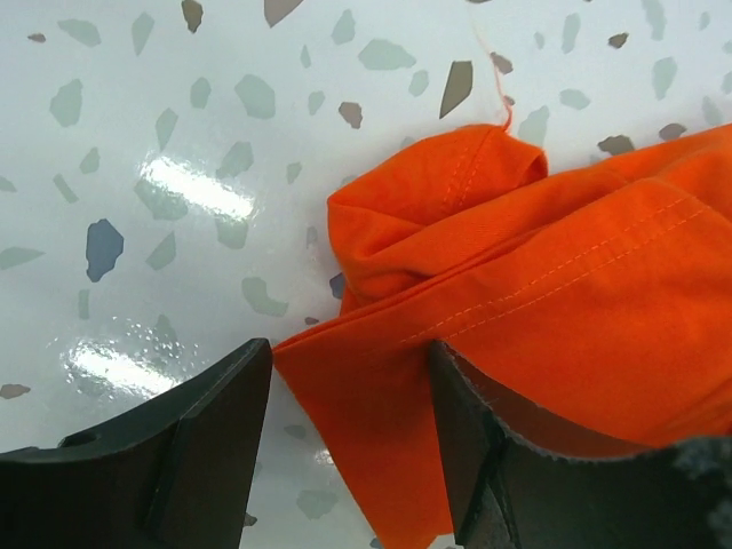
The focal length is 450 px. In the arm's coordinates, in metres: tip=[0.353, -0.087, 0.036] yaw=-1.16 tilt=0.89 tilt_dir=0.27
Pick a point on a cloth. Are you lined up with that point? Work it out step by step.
Cloth: pixel (580, 283)
Spot straight below the gripper: (348, 351)
Offset right in the picture ≈ 0.075 m
Offset up in the picture ≈ 0.023 m
Picture right, in the arm's axes = (cos(yaw), sin(yaw)) = (cos(-1.16), sin(-1.16)) = (0.399, -0.917)
Picture up, in the arm's axes = (-sin(yaw), cos(yaw)) = (0.917, 0.399)
Move = offset right × picture right + offset up × picture up = 0.075 × (0.399, -0.917) + 0.023 × (0.917, 0.399) = (0.051, -0.060) m
New position = tip + move = (0.353, -0.087) + (0.051, -0.060) = (0.404, -0.147) m
Length of the move = √(0.051² + (-0.060)²) = 0.079 m
Lined up (within 0.02 m)? 0.079 ≥ 0.02, so no
